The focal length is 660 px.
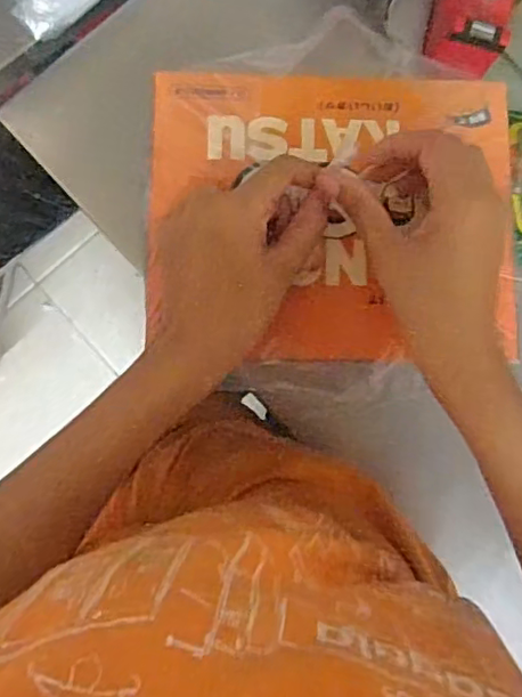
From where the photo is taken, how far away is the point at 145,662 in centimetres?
23.5

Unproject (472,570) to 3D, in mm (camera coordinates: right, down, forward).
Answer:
(181, 182, 614)

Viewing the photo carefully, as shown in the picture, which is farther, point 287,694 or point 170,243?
point 170,243

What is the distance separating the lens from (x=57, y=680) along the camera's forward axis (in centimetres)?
22.6

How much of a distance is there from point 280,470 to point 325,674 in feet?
0.687

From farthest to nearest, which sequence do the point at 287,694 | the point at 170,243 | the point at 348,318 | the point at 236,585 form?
the point at 348,318, the point at 170,243, the point at 236,585, the point at 287,694

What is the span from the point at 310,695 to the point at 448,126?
0.301 meters

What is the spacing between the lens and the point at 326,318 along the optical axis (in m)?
0.396

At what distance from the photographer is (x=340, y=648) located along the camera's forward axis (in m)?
0.270

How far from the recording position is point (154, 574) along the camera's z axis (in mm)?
265

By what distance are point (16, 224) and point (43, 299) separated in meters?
0.182

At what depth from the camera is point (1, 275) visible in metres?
1.253

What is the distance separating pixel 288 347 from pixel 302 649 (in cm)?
17.2

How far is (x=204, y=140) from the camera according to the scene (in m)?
0.382

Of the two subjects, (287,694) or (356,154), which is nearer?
(287,694)

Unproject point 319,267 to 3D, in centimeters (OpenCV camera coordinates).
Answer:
(3.5, -5.0, 38.9)

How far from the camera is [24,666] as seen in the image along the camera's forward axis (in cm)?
23.0

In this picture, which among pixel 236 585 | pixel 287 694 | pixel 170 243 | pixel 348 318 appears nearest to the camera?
pixel 287 694

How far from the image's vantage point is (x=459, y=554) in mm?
613

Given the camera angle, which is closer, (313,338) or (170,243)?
(170,243)

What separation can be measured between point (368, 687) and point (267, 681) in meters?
0.036

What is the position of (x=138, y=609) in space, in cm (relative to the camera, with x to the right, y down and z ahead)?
(-4.2, 8.6, 24.9)
